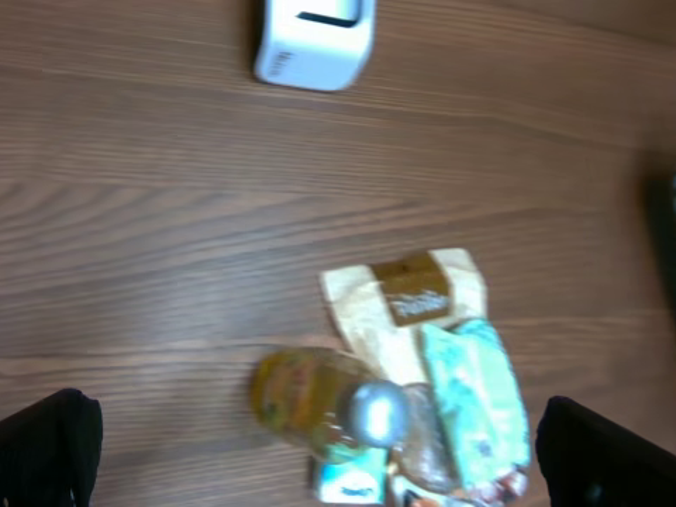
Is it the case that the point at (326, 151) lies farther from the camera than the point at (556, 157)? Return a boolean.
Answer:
false
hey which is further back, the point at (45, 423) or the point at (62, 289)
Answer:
the point at (62, 289)
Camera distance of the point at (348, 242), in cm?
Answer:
40.8 cm
